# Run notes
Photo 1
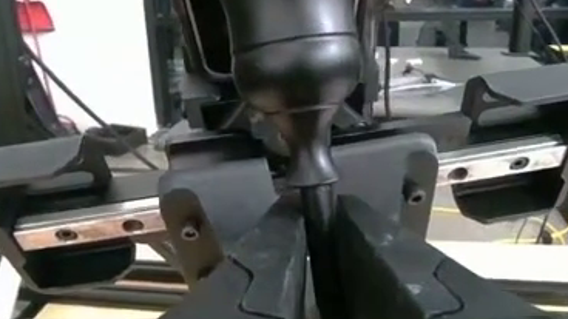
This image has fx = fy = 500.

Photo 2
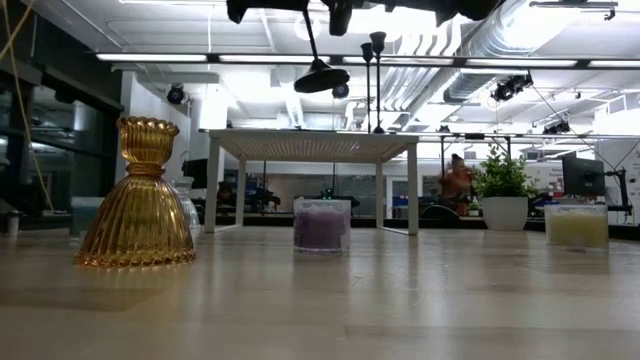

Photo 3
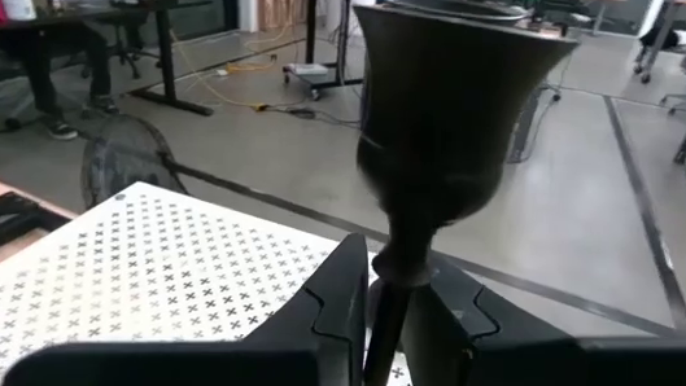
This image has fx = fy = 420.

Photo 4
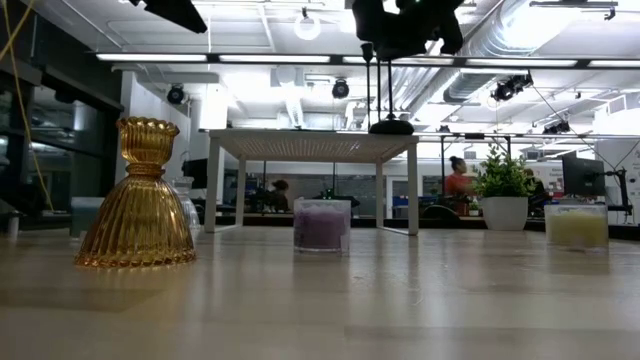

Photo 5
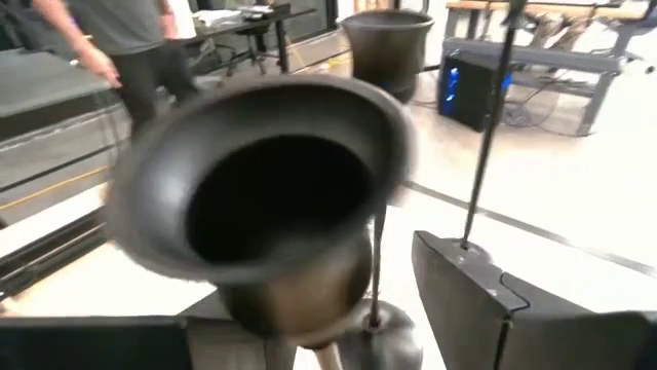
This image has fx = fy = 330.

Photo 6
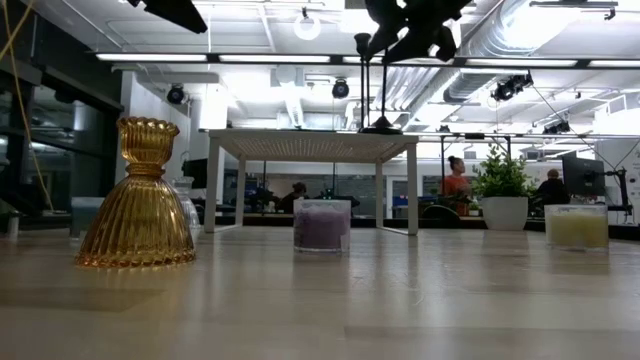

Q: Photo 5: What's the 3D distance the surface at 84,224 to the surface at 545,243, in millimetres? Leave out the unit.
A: 1833
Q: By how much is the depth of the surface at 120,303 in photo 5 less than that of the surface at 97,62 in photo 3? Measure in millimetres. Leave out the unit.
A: 2125
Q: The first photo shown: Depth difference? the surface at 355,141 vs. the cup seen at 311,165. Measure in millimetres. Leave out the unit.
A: 41
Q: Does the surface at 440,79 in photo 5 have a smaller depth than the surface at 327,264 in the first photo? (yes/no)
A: no
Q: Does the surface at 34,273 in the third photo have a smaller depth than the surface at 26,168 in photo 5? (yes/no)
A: yes
